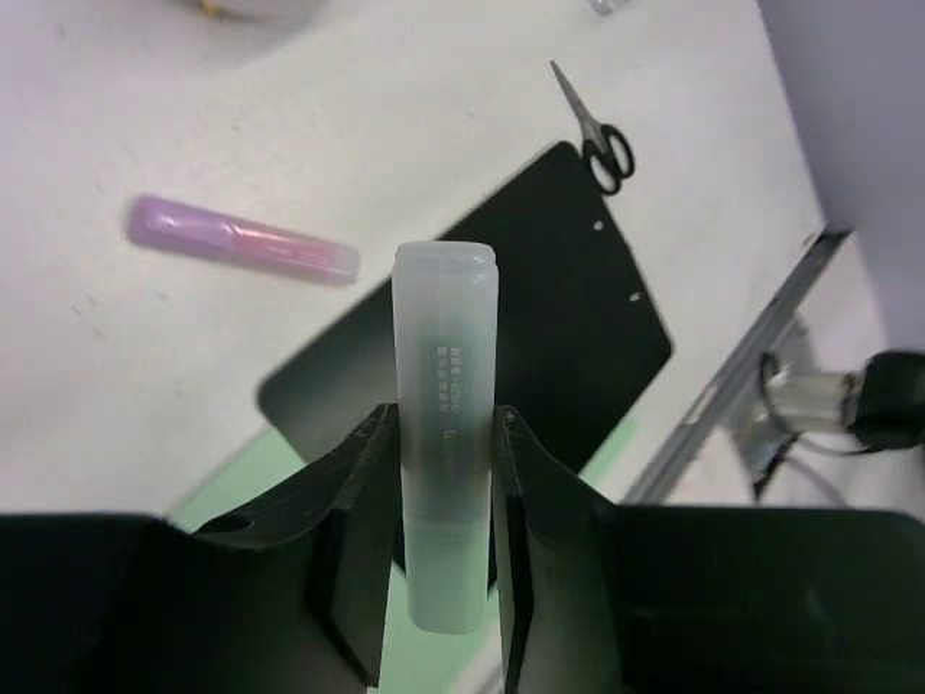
Q1. If this photo were flipped vertically, which side of the purple highlighter at (168, 224) would the scissors appear on, right or left?
(1) left
(2) right
A1. (2) right

Q2. If the scissors and the green highlighter at (444, 281) were packed into a tray keeping their left-to-right order from the photo, which end would the green highlighter at (444, 281) go in, right or left?
(1) right
(2) left
A2. (2) left

Q3. Suppose a laser rangefinder on the camera measures both. Which reflection returns sooner, the purple highlighter at (168, 224) or the scissors?
(1) the purple highlighter
(2) the scissors
A3. (1) the purple highlighter

Q4. In this frame rotated by 180 degrees, is the purple highlighter at (168, 224) to the left or right of the green highlighter at (444, 281)?
(1) left
(2) right
A4. (2) right

